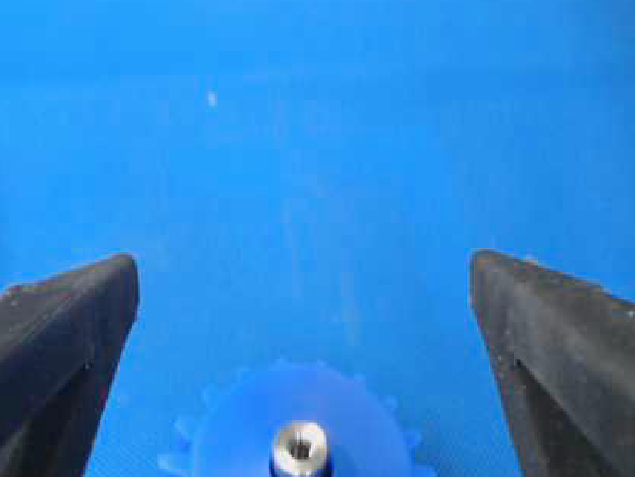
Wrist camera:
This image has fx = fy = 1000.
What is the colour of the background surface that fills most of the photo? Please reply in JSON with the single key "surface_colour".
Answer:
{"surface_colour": "blue"}
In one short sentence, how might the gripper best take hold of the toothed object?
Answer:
The gripper should close its two fingers gently on opposite sides of the object, keeping it level.
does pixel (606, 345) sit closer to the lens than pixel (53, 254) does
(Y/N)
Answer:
Y
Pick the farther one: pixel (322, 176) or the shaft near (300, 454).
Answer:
Pixel (322, 176) is more distant.
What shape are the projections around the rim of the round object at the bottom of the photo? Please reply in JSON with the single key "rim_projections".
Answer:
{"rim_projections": "tooth-like"}
